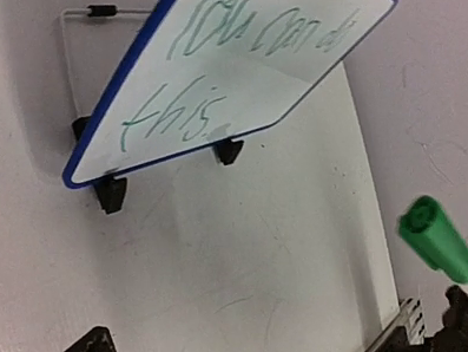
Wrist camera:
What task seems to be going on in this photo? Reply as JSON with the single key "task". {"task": "writing on a small whiteboard with a marker"}
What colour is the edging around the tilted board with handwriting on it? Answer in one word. Blue
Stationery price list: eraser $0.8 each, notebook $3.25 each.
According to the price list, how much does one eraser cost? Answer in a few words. $0.8 each
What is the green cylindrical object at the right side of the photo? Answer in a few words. A marker or its cap
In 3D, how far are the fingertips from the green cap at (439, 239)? around 5.0 centimeters
